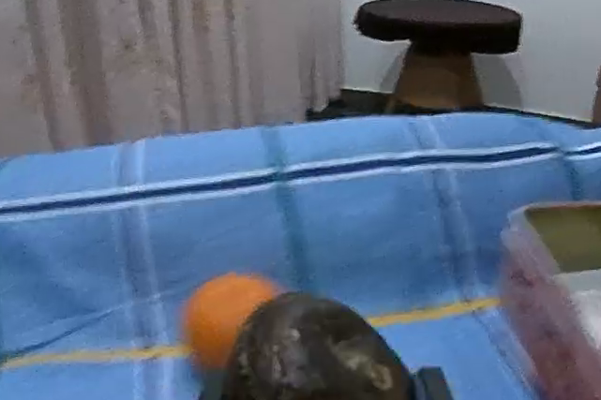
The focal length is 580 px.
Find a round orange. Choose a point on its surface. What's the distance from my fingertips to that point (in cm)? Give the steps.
Where the fingertips would meet: pixel (323, 390), depth ~ 13.1 cm
Round orange: pixel (218, 308), depth ~ 22.7 cm
Forward = object depth - fingertip depth = 22.7 - 13.1 = 9.6 cm
Right of the fingertips ~ -4.2 cm
Down from the fingertips ~ -0.8 cm
Total distance = sqrt(forward**2 + right**2 + down**2) = sqrt(9.6**2 + (-4.2)**2 + (-0.8)**2) = 10.5 cm
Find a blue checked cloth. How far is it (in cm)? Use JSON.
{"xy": [0, 312], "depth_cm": 24.5}
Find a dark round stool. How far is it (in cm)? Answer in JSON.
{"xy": [443, 29], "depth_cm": 179.4}
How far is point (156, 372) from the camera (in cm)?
23.7
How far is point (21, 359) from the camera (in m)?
0.238
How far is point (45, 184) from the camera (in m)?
0.270
